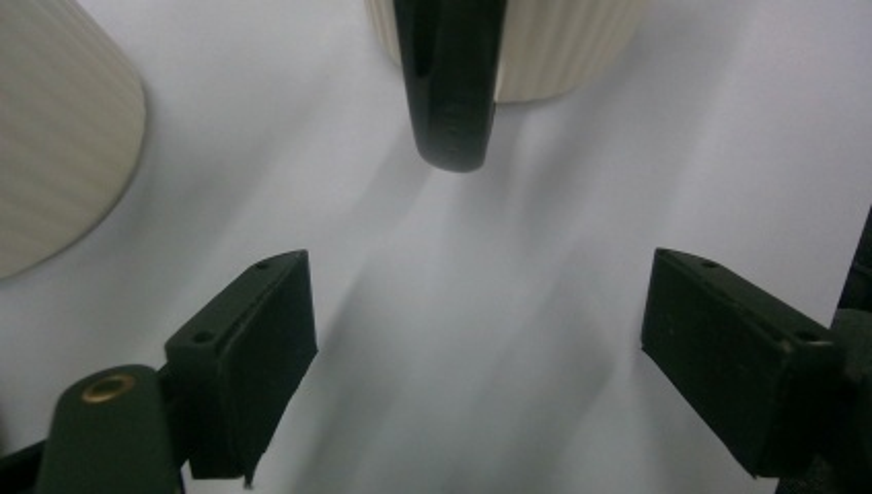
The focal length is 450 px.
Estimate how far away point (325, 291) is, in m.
0.119
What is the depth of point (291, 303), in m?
0.086
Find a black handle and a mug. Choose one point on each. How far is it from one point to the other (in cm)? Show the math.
Black handle: pixel (449, 29), depth ≈ 5.5 cm
Mug: pixel (486, 52), depth ≈ 5.8 cm
Gap in the image plane ≈ 0.5 cm
Depth gap = 5.8 - 5.5 = 0.3 cm
Total distance = √(gap in the image plane² + depth gap²) = √(0.5² + 0.3²) = 0.6 cm
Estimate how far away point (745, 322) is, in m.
0.067
